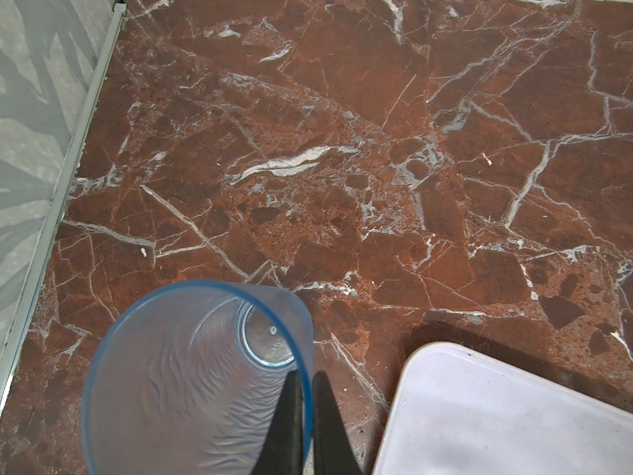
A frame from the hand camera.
**Tell me how far into the scene the surface at x=469, y=187 sits, measured from the camera. (in centimeters)**
Approximately 23.4cm.

**Quick sanity check: the surface at x=357, y=135 more than 60cm out from the camera?**
No.

**How far apart are the surface at x=403, y=36 and the surface at x=400, y=245 in real space, point to point in centimeters?**
Approximately 19.2cm.

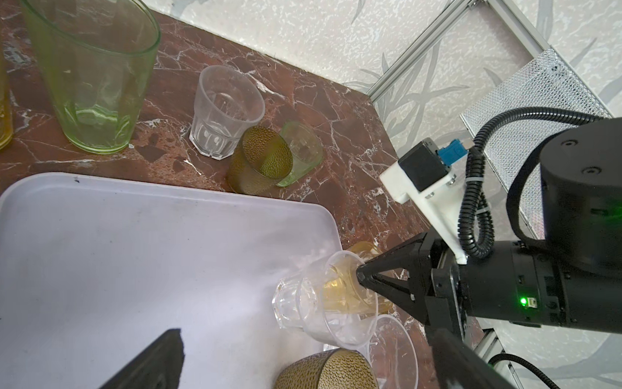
**Tell me how far into the scene the surface at x=98, y=170 sits, measured from the camera. (in centimeters)**
Approximately 26.6cm.

**Quick sanity check: the surface at x=118, y=131 more than 10cm out from the camera?**
Yes.

**How far apart are the surface at x=283, y=272 and the surface at x=197, y=144 in real space, point to point in centimeters?**
Approximately 20.3cm.

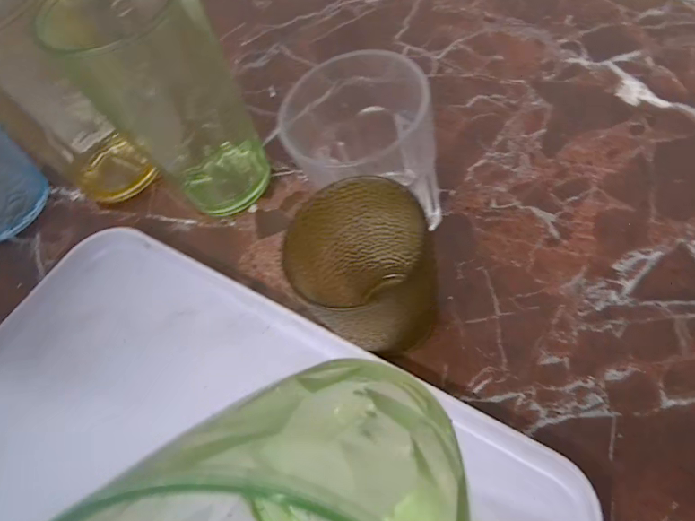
**Tell me how far into the scene the surface at x=19, y=82 sits, measured from the camera. (in centimeters)**
Approximately 40.9cm.

**Quick sanity check: the surface at x=634, y=187 more than 20cm out from the camera?**
Yes.

**How far apart are the surface at x=155, y=290 and the surface at x=634, y=187 in real space, point to point in centimeters?**
Approximately 31.7cm.

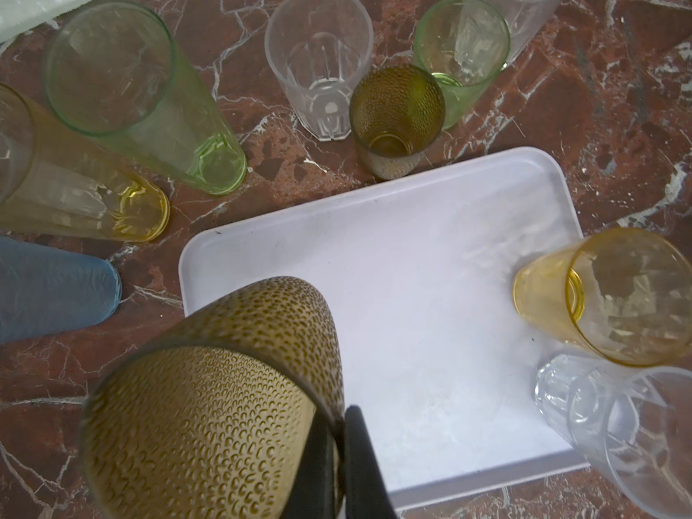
**Tell me how far into the scene the tall grey-blue tumbler at x=21, y=296 sits, measured from the camera. (in centimeters)**
Approximately 20.7cm.

**Quick sanity check: the tall yellow tumbler at x=43, y=179 more than 39cm out from the camera?**
No.

**How far apart are the tall yellow tumbler at x=43, y=179 and the tall grey-blue tumbler at x=21, y=296 in real space, point to point in centimeters?**
Approximately 8.9cm.

